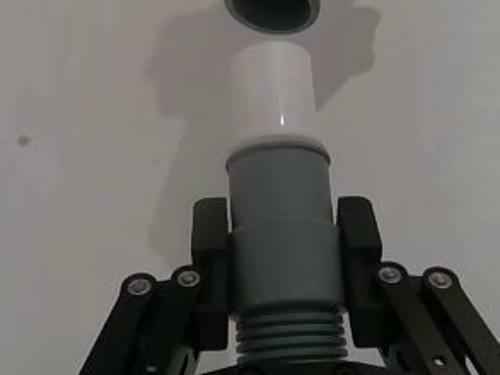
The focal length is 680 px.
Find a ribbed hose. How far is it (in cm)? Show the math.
Location: (285, 334)
Opposite edges: (237, 335), (343, 333)
Size in pixels = √((343 − 237)² + (335 − 333)²) = 106 px
Actual size ≈ 2.4 cm
Depth = focal length × actual size / size in pixels = 680 × 2.4 / 106 = 15.4 cm
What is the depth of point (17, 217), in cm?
30.8
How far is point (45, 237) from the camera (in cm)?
29.9
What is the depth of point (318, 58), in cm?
30.2
